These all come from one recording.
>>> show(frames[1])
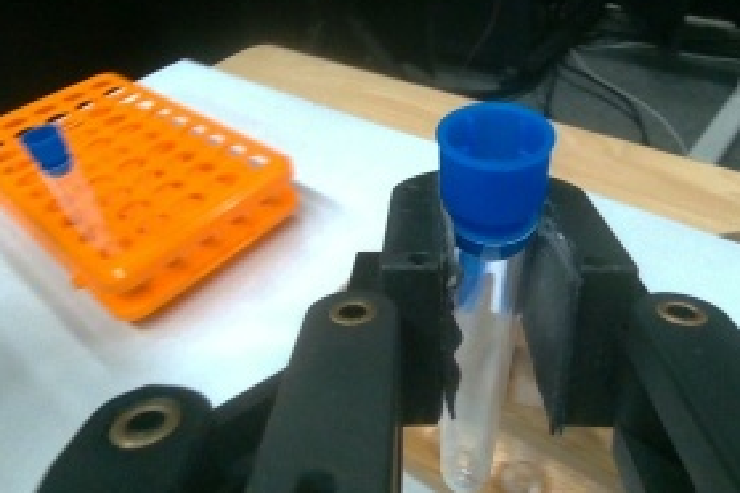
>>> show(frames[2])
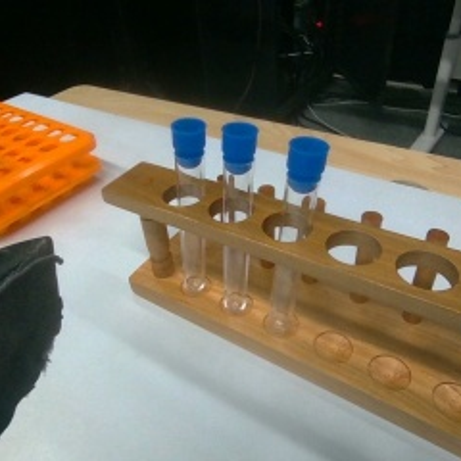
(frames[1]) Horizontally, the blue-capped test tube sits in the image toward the left.
